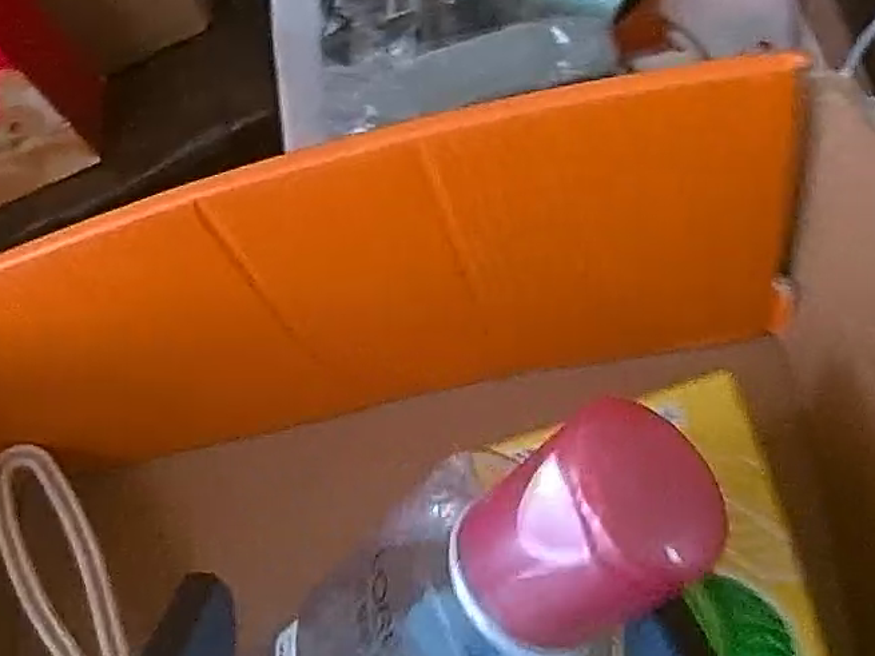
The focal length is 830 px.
- To slide the pink cap at pixel (609, 519) away from the centre of the photo, which side of it should you push on, left or right?
1: right 2: left
- 2
- Moving sideways at a steady speed, the pink cap at pixel (609, 519) would exit the picture quickest by heading which way, left or right?
1: left 2: right
- 2
